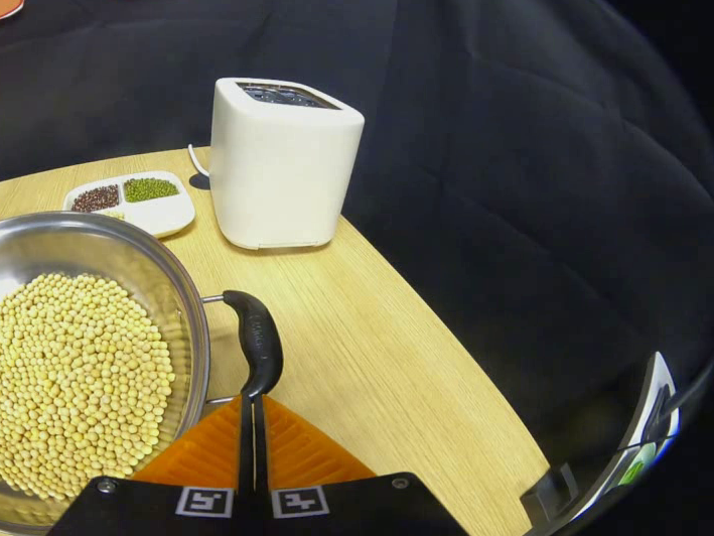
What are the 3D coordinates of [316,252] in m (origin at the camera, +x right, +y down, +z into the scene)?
(-0.042, -0.018, 0.335)

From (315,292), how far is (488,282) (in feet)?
1.611

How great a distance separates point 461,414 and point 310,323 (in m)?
0.152

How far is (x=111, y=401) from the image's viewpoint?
0.454 feet

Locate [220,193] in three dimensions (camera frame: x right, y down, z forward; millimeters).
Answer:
(-133, -85, 292)

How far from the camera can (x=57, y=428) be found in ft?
0.347

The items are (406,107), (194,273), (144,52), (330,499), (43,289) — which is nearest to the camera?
(330,499)

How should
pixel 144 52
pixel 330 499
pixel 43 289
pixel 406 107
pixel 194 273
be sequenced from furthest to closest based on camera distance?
pixel 406 107, pixel 144 52, pixel 194 273, pixel 43 289, pixel 330 499

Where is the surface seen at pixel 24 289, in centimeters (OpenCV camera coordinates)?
(-25.7, 2.3, 15.3)

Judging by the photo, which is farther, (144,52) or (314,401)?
(144,52)

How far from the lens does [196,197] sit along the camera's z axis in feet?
1.167

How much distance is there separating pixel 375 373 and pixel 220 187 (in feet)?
0.792

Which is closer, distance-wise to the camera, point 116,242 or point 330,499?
point 330,499

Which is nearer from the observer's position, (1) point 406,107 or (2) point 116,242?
(2) point 116,242

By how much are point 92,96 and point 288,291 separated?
20.74 inches

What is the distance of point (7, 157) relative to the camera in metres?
0.279

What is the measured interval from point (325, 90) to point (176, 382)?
2.205 feet

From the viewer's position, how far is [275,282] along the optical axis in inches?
11.10

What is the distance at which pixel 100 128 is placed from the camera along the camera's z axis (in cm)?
39.3

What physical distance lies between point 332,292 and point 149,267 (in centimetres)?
16.2

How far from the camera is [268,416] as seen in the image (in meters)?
0.115

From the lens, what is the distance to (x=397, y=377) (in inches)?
9.34

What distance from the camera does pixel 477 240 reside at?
643 mm
